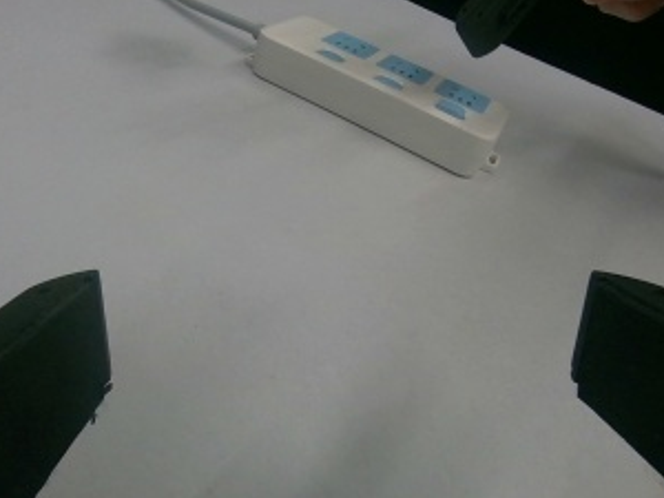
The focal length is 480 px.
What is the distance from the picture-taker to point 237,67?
0.328m

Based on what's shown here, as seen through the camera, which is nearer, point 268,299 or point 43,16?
point 268,299

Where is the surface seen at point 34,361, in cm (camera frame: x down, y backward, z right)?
(1.6, -6.5, -4.2)

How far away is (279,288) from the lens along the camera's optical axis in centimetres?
19.3

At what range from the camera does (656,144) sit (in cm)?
44.1

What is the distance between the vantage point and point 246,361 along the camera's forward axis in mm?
165

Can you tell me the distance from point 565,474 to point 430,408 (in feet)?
0.165

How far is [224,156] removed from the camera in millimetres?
249

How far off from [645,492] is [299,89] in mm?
271

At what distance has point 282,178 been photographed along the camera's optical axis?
0.249 meters

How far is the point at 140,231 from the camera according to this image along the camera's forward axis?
194 mm

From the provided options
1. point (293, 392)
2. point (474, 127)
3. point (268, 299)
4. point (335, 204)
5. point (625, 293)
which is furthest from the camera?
point (474, 127)

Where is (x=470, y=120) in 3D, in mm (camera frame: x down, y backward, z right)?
(-78, -298, 83)

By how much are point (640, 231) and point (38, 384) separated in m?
0.347

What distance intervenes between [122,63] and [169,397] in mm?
230

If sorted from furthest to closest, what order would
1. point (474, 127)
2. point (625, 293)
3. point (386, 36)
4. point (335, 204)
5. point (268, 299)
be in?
point (386, 36) → point (474, 127) → point (335, 204) → point (268, 299) → point (625, 293)

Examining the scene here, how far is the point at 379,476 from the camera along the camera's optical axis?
0.149 meters

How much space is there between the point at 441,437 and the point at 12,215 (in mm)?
182

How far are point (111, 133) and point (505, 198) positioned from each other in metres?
0.227

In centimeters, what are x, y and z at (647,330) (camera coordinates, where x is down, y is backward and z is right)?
(1.2, -7.6, 4.7)

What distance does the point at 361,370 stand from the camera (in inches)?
6.95

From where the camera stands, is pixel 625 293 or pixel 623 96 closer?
pixel 625 293
